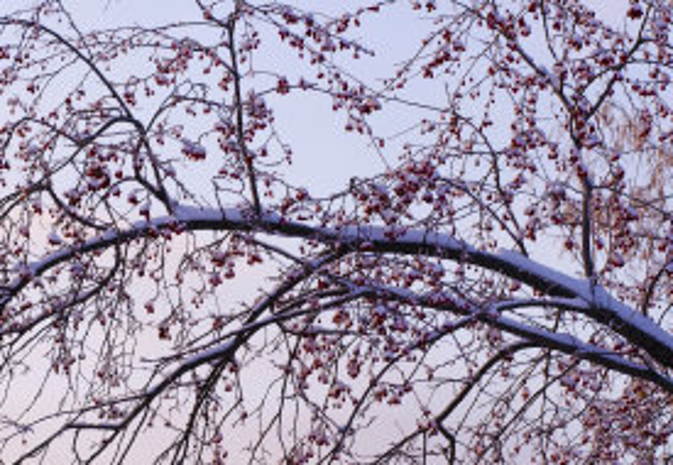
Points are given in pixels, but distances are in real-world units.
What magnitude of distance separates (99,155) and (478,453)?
94.5 inches

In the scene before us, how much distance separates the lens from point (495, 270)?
326 inches

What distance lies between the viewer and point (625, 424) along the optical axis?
9.23 metres

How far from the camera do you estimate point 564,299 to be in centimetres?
812

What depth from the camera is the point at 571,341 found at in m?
8.17

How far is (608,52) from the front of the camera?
331 inches

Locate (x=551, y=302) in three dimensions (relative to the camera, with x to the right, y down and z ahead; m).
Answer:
(1.03, 0.33, 7.99)

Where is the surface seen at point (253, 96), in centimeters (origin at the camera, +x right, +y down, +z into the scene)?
(-40, -65, 804)

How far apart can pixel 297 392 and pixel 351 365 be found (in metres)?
0.32

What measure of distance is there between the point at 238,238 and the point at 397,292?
0.87 meters

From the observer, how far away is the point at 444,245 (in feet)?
26.4

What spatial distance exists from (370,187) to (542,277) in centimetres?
97

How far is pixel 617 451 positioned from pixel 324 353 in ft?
6.40

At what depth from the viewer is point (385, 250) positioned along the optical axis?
8.05m

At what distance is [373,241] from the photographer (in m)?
7.99

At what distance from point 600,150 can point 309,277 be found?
5.20 feet

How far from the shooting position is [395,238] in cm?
797

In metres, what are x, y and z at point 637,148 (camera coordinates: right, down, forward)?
(1.96, -0.55, 10.89)
